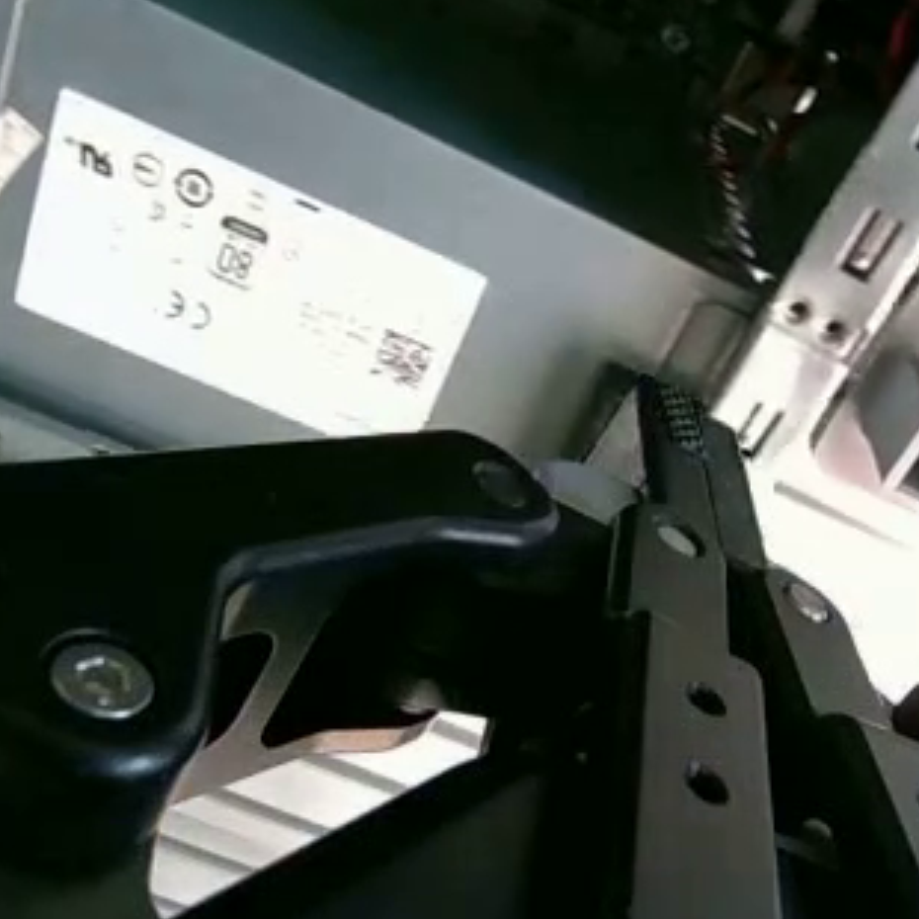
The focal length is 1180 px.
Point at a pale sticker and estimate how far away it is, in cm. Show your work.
Location: (185, 259)
Opposite edges: (38, 195), (448, 368)
Size in pixels = sqrt((448 - 38)**2 + (368 - 195)**2) = 445 px
Physical size ~ 7.8 cm
Distance = focal length * physical size / size in pixels = 1180 * 7.8 / 445 = 20.7 cm
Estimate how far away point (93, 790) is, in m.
0.071
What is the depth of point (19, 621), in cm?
7.6
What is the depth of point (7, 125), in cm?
19.9
